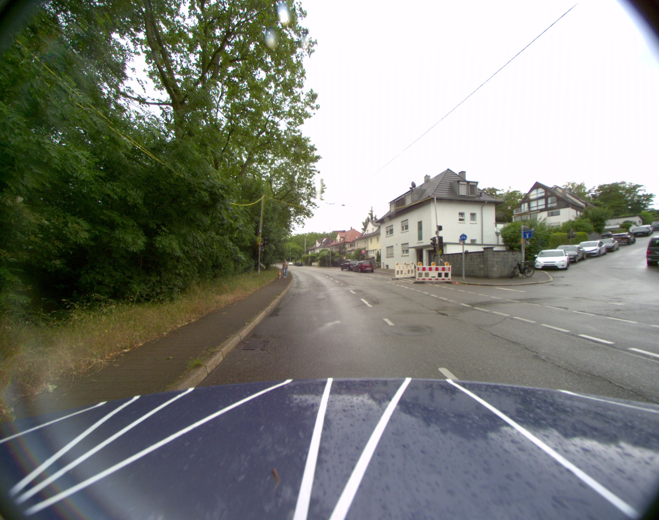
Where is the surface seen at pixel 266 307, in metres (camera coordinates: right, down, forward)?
(-2.19, 1.52, 7.87)

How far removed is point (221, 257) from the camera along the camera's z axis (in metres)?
11.1

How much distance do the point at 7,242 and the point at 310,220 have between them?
24.8 metres

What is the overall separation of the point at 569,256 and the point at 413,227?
45.2 feet

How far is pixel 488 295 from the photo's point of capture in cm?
996

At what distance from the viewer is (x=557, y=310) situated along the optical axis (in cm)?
682

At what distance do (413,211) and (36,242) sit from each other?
28046mm

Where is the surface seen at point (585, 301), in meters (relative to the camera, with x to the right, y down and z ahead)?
(8.87, 1.35, 8.04)

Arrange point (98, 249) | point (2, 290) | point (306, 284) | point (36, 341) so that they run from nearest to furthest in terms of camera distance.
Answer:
point (2, 290) → point (36, 341) → point (98, 249) → point (306, 284)

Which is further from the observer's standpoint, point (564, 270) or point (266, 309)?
point (564, 270)

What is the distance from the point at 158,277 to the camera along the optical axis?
6.74 metres

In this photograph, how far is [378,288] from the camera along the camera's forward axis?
43.4ft

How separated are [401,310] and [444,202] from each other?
2068 cm

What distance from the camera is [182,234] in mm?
5706

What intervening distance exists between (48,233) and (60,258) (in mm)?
623

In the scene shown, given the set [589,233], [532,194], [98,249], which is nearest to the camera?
[98,249]

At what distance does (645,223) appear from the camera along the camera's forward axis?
192 feet

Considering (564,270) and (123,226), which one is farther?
(564,270)

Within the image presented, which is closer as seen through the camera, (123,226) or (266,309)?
(123,226)

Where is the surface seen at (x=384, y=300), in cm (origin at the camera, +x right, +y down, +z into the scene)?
(217, 155, 939)

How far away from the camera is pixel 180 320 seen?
5.28 metres

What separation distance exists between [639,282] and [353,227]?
68.4 m

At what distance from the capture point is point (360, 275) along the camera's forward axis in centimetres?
2339
